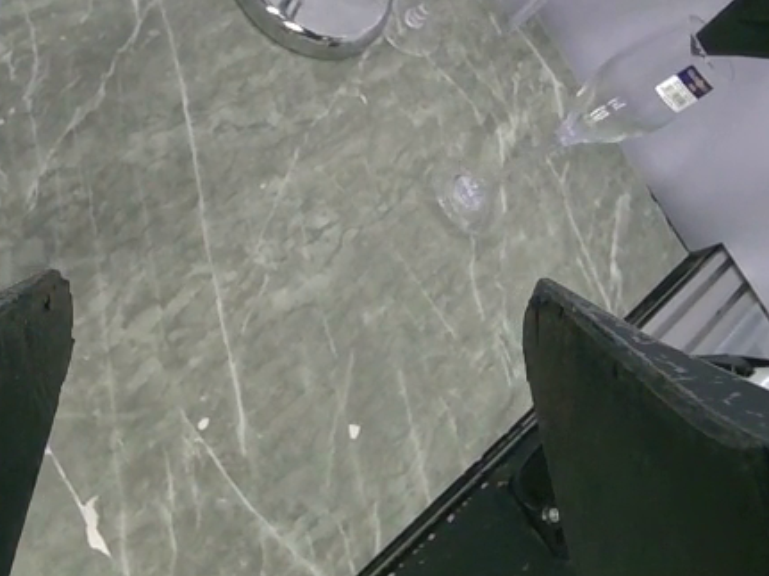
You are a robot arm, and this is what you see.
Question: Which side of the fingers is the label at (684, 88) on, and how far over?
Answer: Right by 23.3 cm.

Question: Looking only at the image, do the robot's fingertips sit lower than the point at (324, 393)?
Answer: No.

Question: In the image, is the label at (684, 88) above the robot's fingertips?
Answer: Yes.

